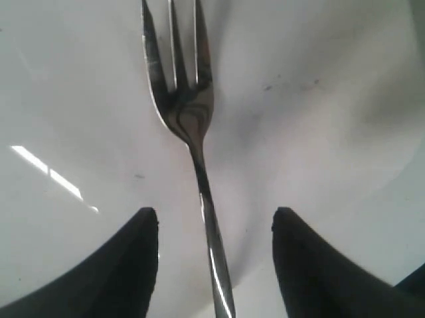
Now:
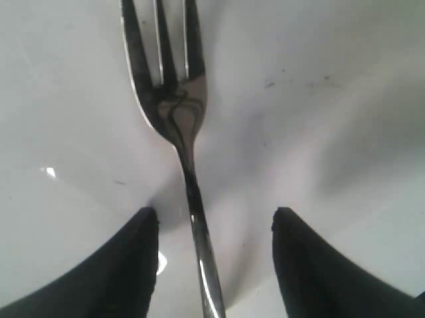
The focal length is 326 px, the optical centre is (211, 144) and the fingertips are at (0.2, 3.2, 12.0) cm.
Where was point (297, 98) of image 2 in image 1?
[291, 100]
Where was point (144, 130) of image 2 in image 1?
[159, 129]
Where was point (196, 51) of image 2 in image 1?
[205, 62]
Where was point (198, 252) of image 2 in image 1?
[209, 242]
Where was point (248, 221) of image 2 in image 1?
[250, 209]
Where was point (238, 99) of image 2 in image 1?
[240, 102]
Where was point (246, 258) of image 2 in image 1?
[250, 241]
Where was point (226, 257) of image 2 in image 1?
[231, 241]
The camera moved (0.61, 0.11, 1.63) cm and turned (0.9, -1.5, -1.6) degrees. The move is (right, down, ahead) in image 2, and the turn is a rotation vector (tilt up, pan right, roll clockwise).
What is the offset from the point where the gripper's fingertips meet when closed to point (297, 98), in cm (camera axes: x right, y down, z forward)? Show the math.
Match in image 1: (291, 100)
Lens distortion: small
Without the rotation = (291, 100) rotated by (-0.9, 1.5, 1.6) degrees = (301, 107)
Shift in y = 107 - 98 = 9 px, too small to triangulate
Estimated depth: about 11.9 cm
Right of the camera = (x - centre x) * depth / focal length = (297 - 211) * 11.9 / 326 = 3.1 cm
Down from the camera = (y - centre y) * depth / focal length = (98 - 144) * 11.9 / 326 = -1.7 cm
From the fingertips = (right, down, depth) - fingertips = (3.1, -1.7, 11.9) - (0.2, 3.2, 12.0) = (2.9, -4.9, -0.1) cm
Between the fingers? no
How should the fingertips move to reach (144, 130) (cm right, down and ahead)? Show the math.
Match in image 1: (159, 129)
Lens distortion: small
Without the rotation = (159, 129) rotated by (-0.9, 1.5, 1.6) degrees = (168, 133)
Shift in x = 168 - 144 = 24 px
Pixels from centre = 168 - 211 = -43 px
Depth = (focal length * move right - pixels from centre * move ahead) / shift = (326 * 0.61 - (-43) * 1.63) / 24 = (198.86 - (-70.09)) / 24 = 268.95 / 24 = 11.2 cm
Right of the camera = (x - centre x) * depth / focal length = (144 - 211) * 11.2 / 326 = -2.3 cm
Down from the camera = (y - centre y) * depth / focal length = (130 - 144) * 11.2 / 326 = -0.5 cm
From the fingertips = (right, down, depth) - fingertips = (-2.3, -0.5, 11.2) - (0.2, 3.2, 12.0) = (-2.5, -3.7, -0.8) cm
Between the fingers? no
